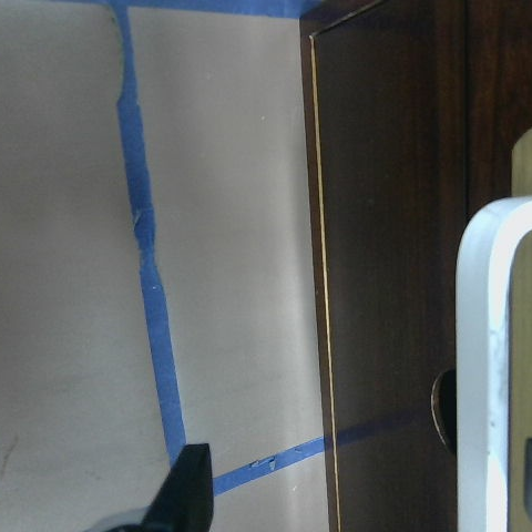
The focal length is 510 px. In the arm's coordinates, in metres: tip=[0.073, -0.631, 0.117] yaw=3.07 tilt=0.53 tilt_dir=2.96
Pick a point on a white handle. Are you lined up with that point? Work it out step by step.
White handle: at (494, 232)
Going straight down, the gripper lands at: (224, 345)
Gap right in the image: about 0.025 m
Gap up in the image: about 0.069 m
Image right, in the arm's axes = (cos(yaw), sin(yaw)) = (cos(3.07), sin(3.07)) = (-0.997, 0.072)
Image up, in the arm's axes = (-sin(yaw), cos(yaw)) = (-0.072, -0.997)
Move = gap right * image right + gap up * image up = 0.025 * (-0.997, 0.072) + 0.069 * (-0.072, -0.997) = (-0.030, -0.067) m
Target = tip + move = (0.073, -0.631) + (-0.030, -0.067) = (0.043, -0.698) m
Length of the move = sqrt((-0.030)^2 + (-0.067)^2) = 0.073 m
Lined up (within 0.02 m)? 0.073 >= 0.02, so no
